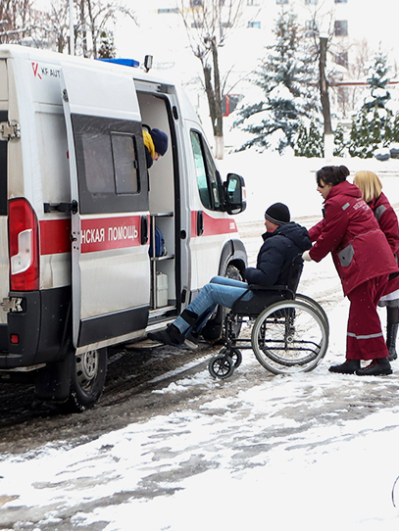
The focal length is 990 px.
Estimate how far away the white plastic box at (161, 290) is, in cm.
860.9
